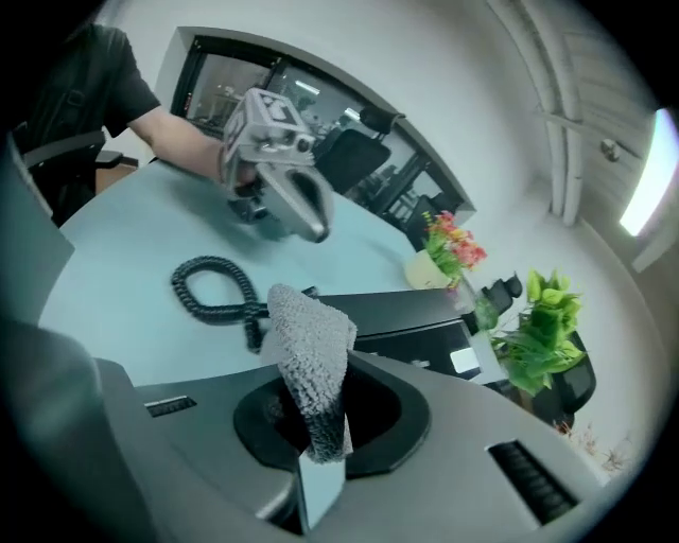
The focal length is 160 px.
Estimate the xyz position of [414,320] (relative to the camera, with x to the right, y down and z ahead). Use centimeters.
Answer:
(8.2, 5.4, 16.3)

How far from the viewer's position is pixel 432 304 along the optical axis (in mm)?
182

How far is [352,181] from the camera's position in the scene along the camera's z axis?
861 mm

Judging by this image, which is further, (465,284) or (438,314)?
(465,284)

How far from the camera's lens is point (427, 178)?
1.78 meters

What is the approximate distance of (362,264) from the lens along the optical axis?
1.123 feet

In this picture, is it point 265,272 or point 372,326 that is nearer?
point 372,326

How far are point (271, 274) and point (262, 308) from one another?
0.235 ft

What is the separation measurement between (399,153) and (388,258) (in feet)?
6.18

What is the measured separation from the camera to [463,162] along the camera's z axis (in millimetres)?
1406

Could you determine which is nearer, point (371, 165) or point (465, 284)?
point (371, 165)

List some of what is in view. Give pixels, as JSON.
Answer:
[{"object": "grey knitted cloth", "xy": [311, 355]}]

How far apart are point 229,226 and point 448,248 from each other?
17.73 inches

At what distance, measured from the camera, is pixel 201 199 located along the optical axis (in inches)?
7.79

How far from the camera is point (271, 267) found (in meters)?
0.21

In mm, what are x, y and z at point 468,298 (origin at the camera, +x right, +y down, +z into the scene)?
(1405, 290, 1464)

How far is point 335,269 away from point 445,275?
0.932 feet

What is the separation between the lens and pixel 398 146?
5.020ft
